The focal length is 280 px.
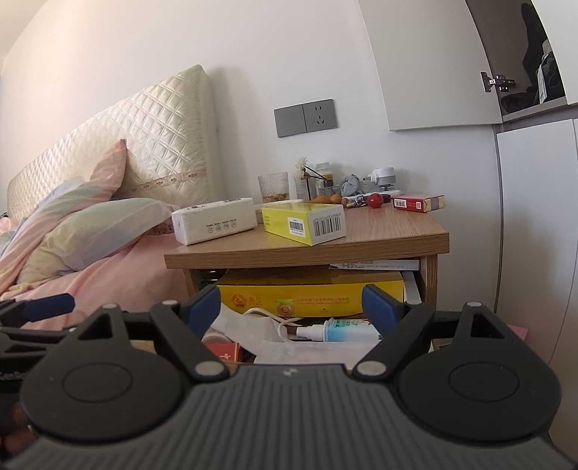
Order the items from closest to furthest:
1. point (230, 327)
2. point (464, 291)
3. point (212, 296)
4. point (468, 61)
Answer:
point (212, 296) < point (230, 327) < point (468, 61) < point (464, 291)

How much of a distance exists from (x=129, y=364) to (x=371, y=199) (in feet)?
1.696

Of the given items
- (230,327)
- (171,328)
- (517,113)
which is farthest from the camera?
(517,113)

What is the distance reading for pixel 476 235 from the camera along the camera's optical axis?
681mm

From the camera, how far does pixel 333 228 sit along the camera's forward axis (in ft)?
1.083

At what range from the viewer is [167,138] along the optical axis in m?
0.704

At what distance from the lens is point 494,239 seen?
0.666m

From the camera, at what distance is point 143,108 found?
2.345ft

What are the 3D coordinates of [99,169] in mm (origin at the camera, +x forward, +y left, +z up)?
(690, 586, 196)

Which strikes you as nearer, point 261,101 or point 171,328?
point 171,328

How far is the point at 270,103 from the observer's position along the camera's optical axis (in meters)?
0.744

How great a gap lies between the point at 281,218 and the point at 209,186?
1.399ft

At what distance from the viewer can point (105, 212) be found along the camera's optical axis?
19.26 inches

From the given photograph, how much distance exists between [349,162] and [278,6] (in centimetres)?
55.8

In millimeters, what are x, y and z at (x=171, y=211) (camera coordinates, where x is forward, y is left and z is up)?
(596, 271, 53)

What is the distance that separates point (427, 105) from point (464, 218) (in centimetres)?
33.6

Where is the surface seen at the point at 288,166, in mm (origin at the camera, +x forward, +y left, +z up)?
(779, 2, 195)

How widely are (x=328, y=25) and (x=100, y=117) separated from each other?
860 mm

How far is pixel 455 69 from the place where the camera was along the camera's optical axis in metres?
0.557

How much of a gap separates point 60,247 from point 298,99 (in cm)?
70.4

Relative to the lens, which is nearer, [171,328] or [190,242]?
[171,328]

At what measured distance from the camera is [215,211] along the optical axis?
45.1cm

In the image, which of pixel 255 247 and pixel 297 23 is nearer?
pixel 255 247
